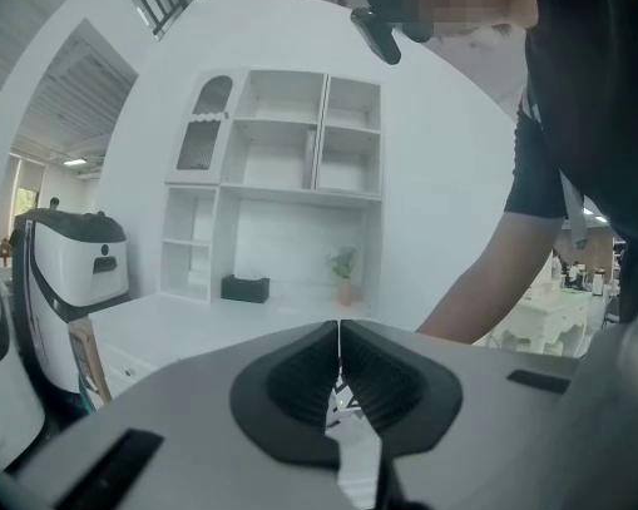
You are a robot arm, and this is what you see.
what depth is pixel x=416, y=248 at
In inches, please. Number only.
40.5

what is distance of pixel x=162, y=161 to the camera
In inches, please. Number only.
36.7

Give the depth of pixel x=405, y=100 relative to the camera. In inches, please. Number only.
37.8

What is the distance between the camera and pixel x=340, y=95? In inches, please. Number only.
32.8

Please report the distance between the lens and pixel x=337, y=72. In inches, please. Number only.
36.2

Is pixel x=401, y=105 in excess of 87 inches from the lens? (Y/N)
N

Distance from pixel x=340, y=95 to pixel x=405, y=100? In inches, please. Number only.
20.4

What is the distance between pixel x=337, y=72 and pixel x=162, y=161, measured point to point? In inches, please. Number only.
51.1

